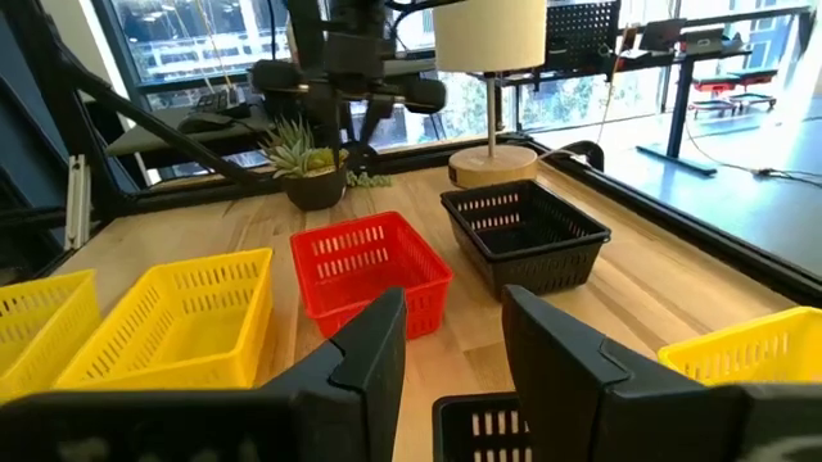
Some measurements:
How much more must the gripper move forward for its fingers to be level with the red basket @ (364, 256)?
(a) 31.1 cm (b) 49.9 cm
(a) 31.1 cm

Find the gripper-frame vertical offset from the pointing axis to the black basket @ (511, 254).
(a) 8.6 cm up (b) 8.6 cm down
(b) 8.6 cm down

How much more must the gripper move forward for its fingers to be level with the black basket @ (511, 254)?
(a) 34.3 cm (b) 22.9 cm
(b) 22.9 cm

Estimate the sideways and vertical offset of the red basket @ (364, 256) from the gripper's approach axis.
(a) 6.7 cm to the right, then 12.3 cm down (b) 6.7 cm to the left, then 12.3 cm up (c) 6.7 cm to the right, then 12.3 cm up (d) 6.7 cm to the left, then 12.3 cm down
(d) 6.7 cm to the left, then 12.3 cm down

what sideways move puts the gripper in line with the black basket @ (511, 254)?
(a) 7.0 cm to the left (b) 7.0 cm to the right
(b) 7.0 cm to the right

